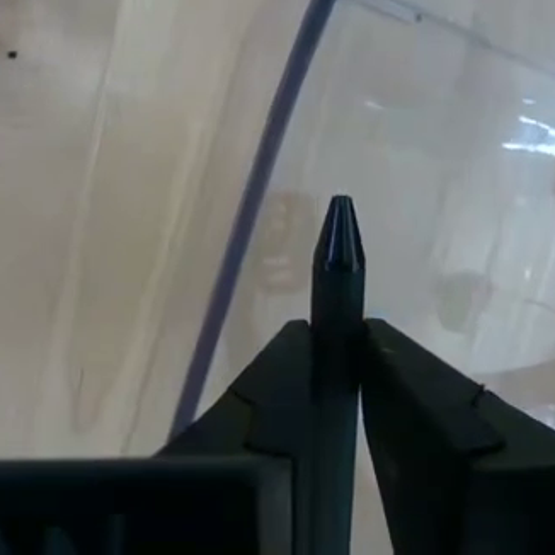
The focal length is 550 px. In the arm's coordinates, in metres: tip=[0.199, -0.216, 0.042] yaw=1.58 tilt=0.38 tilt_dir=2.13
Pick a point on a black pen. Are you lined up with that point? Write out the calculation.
Black pen: pixel (339, 257)
Going straight down, the gripper lands at: (260, 295)
Offset right in the image: about -0.002 m
Offset up in the image: about 0.019 m
Image right, in the arm's axes = (cos(yaw), sin(yaw)) = (cos(1.58), sin(1.58)) = (-0.009, 1.000)
Image up, in the arm's axes = (-sin(yaw), cos(yaw)) = (-1.000, -0.009)
Move = offset right * image right + offset up * image up = -0.002 * (-0.009, 1.000) + 0.019 * (-1.000, -0.009) = (-0.019, -0.002) m
Goal = tip + move = (0.199, -0.216) + (-0.019, -0.002) = (0.180, -0.218) m
Distance to move = sqrt((-0.019)^2 + (-0.002)^2) = 0.019 m
Lined up (within 0.02 m)? 0.019 < 0.02, so yes
